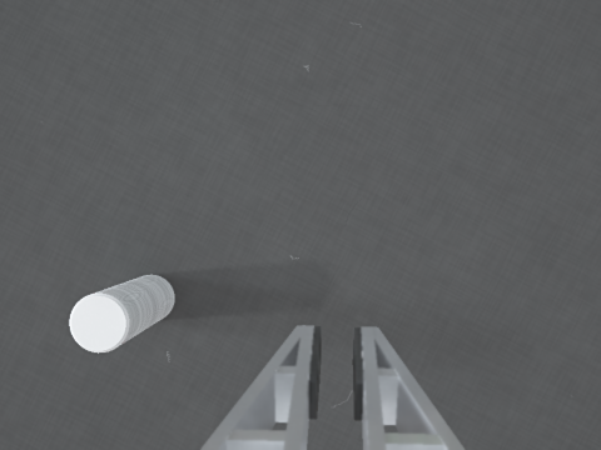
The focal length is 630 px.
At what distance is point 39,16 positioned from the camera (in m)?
0.323

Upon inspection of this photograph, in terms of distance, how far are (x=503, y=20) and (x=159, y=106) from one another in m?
0.178

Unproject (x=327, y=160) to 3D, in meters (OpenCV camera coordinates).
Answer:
(0.014, -0.032, 0.316)

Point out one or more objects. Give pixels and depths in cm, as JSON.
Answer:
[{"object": "cylinder", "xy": [120, 313], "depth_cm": 25.1}]

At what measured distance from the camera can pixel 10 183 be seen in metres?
0.326

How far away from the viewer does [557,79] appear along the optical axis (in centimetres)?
30.8

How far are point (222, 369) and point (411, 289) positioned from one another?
0.342 feet

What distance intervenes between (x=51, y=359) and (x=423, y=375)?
18.9cm

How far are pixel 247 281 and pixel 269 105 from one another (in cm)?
9.0

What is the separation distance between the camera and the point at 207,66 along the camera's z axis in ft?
1.044

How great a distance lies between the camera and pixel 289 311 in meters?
0.319

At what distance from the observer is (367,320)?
1.040 feet

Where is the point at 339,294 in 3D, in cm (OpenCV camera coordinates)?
(2.0, 3.5, 31.7)

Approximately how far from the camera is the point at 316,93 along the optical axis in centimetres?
31.5

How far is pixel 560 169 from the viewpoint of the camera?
309 millimetres
